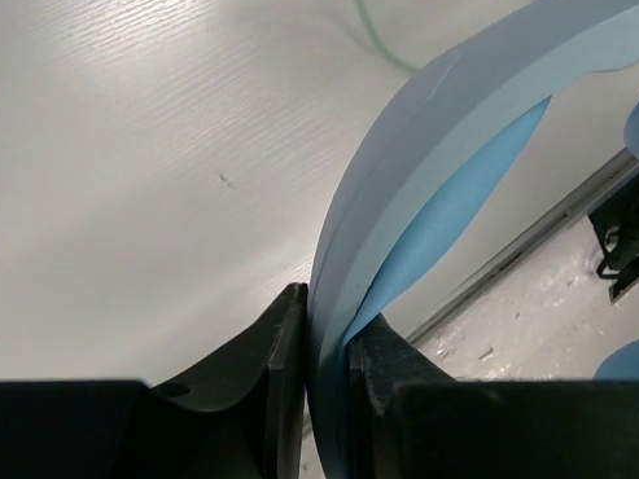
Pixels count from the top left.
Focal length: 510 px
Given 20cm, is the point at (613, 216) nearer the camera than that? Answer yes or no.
no

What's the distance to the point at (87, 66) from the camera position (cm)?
32cm

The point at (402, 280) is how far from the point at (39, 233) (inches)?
11in

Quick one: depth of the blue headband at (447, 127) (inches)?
4in

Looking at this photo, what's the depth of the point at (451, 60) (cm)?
10cm

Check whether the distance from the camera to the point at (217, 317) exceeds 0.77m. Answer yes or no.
no

